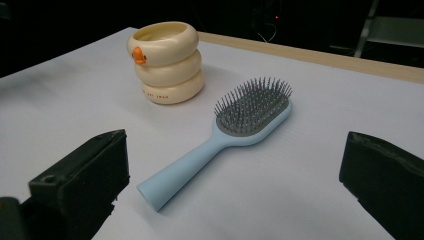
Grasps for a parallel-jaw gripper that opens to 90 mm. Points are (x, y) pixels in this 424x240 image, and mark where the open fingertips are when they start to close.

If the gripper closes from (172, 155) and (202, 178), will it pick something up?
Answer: No

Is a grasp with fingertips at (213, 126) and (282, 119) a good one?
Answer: No

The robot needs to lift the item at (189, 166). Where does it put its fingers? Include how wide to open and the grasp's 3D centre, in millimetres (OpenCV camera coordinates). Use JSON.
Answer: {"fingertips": [[209, 122], [272, 144]], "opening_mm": 86, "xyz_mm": [33, 16, 267]}

